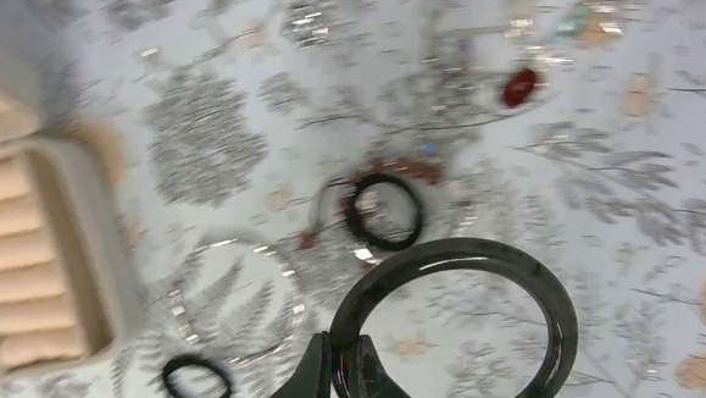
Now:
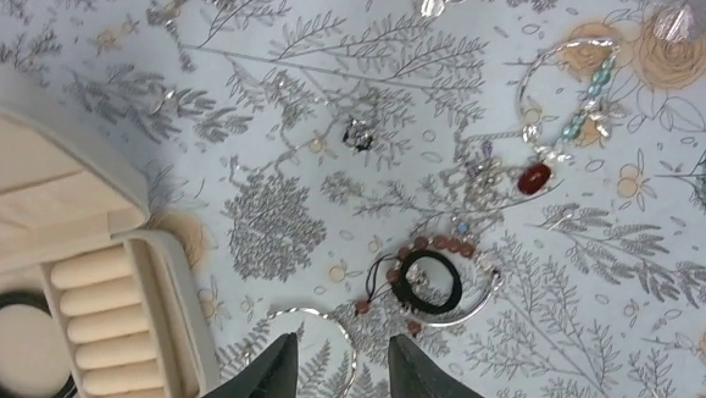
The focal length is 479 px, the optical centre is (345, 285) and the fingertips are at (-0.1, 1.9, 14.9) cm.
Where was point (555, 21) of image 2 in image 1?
out of view
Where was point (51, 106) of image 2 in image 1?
out of view
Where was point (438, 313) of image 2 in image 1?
[397, 250]
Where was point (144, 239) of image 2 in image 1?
[43, 151]
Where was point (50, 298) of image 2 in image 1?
out of view
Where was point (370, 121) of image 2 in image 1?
[320, 7]
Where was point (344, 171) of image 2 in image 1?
[288, 73]
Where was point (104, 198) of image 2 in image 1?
out of view
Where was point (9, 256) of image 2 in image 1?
out of view
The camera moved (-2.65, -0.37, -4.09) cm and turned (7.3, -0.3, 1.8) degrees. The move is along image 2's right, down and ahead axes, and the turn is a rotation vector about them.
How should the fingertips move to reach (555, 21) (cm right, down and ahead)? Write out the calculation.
In image 1: out of view, so can't triangulate
Depth by eye: about 24.5 cm
Right of the camera: about 10.9 cm
Down from the camera: about -13.7 cm
Offset = (right, down, depth) - fingertips = (10.9, -13.7, 24.5) - (-0.1, 1.9, 14.9) = (11.0, -15.6, 9.6) cm
Would closing now pinch that exact spot? no
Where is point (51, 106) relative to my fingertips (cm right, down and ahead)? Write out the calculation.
In image 1: out of view, so can't triangulate
Depth by eye: about 17.9 cm
Right of the camera: about -11.2 cm
Down from the camera: about -6.8 cm
Offset = (right, down, depth) - fingertips = (-11.2, -6.8, 17.9) - (-0.1, 1.9, 14.9) = (-11.1, -8.7, 3.0) cm
Would closing now pinch that exact spot? no
